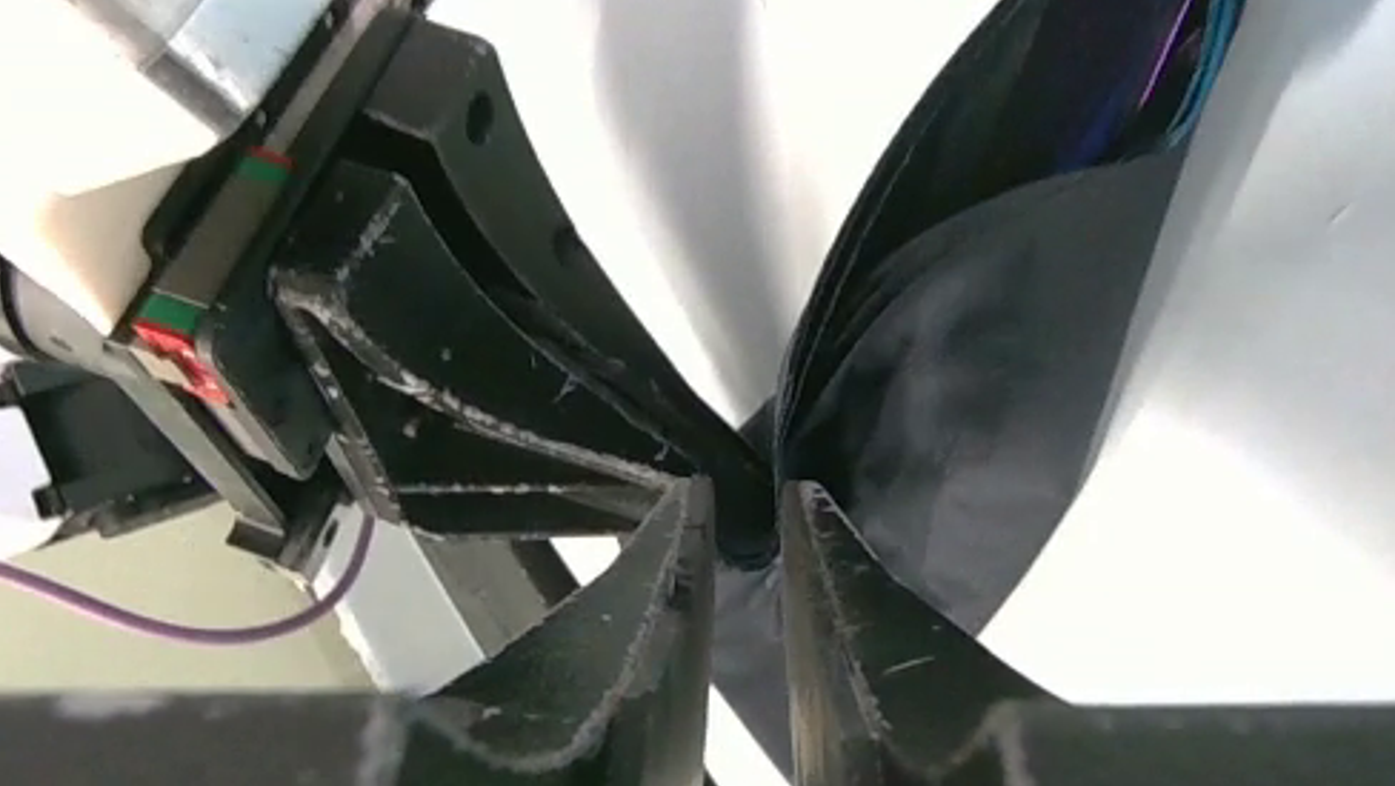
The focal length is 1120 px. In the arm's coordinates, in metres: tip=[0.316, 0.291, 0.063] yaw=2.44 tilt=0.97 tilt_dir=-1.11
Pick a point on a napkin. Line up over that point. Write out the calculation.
Napkin: pixel (976, 395)
Spot straight below the gripper: (946, 404)
Offset right in the image ≈ 0.004 m
Offset up in the image ≈ 0.003 m
Image right, in the arm's axes = (cos(yaw), sin(yaw)) = (cos(2.44), sin(2.44)) = (-0.764, 0.645)
Image up, in the arm's axes = (-sin(yaw), cos(yaw)) = (-0.645, -0.764)
Move = offset right × image right + offset up × image up = 0.004 × (-0.764, 0.645) + 0.003 × (-0.645, -0.764) = (-0.005, 0.000) m
Goal = tip + move = (0.316, 0.291) + (-0.005, 0.000) = (0.311, 0.291) m
Length of the move = √((-0.005)² + 0.000²) = 0.005 m
Lined up before moving (within 0.02 m)? 0.005 < 0.02, so yes
